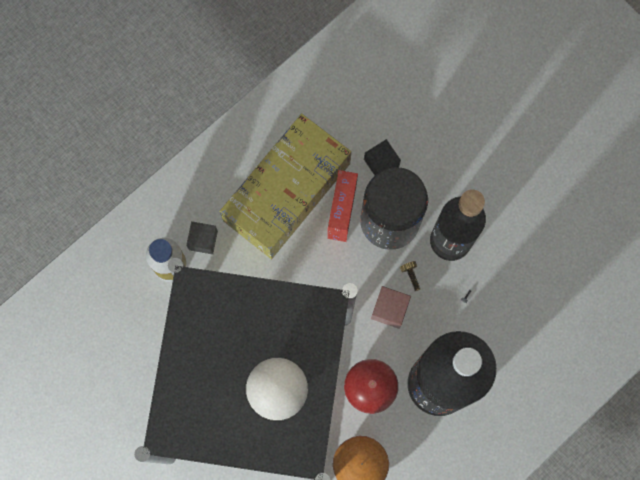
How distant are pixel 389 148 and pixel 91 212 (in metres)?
1.047

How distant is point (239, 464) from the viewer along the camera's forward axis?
4.273 feet

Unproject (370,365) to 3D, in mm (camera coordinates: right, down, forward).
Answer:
(67, 168, 1511)

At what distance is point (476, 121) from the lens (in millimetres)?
1644

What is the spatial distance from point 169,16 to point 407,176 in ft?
4.072

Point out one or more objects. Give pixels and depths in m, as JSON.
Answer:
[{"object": "ball", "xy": [277, 388], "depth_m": 1.251}, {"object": "bottle", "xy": [452, 374], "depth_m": 1.289}]

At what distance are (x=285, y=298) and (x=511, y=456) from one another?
429mm

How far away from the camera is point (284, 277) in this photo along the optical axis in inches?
62.85

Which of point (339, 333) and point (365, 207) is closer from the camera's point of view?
point (339, 333)

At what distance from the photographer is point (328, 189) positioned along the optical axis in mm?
1614

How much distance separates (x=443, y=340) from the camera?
133.2 cm

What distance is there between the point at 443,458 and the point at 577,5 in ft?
2.280

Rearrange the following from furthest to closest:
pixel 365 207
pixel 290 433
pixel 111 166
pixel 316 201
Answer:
pixel 111 166, pixel 316 201, pixel 365 207, pixel 290 433

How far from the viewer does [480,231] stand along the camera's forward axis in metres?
1.464

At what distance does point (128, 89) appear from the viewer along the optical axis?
2.514 meters

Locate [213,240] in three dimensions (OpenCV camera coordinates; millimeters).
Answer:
(-149, 1, 1579)

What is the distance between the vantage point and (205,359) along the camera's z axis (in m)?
1.327

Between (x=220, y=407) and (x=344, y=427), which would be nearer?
(x=220, y=407)
